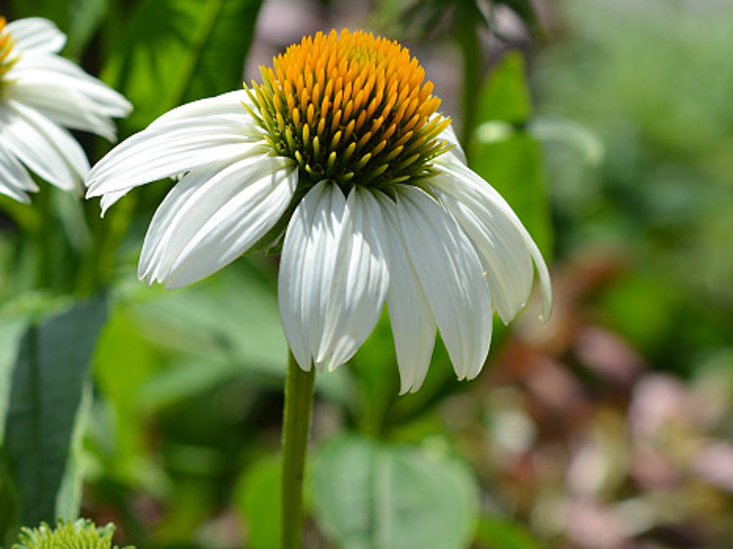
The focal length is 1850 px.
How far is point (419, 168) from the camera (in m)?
0.297
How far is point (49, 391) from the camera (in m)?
0.344
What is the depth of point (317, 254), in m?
0.270
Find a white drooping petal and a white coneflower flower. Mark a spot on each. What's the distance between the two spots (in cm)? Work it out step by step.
White drooping petal: pixel (407, 306), depth ≈ 27.5 cm
White coneflower flower: pixel (336, 203), depth ≈ 28.2 cm
Gap across the image ≈ 1.9 cm
Depth gap = 28.2 − 27.5 = 0.7 cm
Total distance = √(gap across the image² + depth gap²) = √(1.9² + 0.7²) = 2.0 cm
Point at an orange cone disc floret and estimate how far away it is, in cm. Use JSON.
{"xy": [350, 110], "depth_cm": 28.9}
